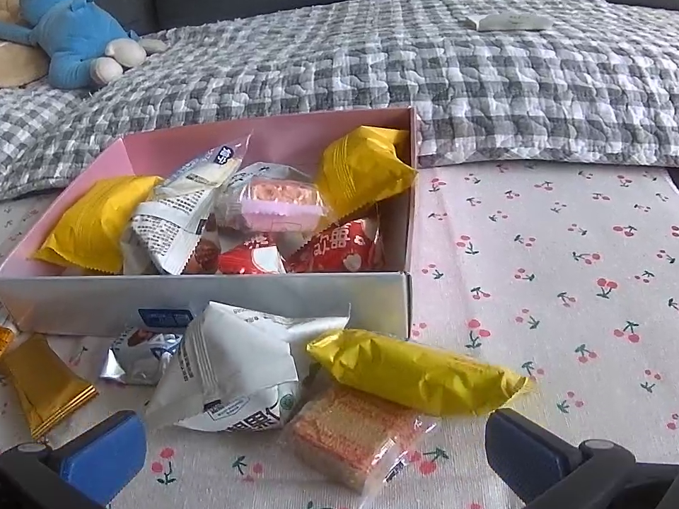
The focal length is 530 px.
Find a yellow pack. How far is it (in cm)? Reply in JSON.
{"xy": [443, 384], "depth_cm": 18.4}
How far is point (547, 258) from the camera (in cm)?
29.2
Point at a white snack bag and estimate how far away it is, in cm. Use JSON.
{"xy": [235, 374], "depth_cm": 19.5}
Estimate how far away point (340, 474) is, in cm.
19.3
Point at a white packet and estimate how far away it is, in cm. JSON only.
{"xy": [168, 224], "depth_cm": 27.7}
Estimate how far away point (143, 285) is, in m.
0.258
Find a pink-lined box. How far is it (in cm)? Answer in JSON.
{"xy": [50, 300], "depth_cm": 28.1}
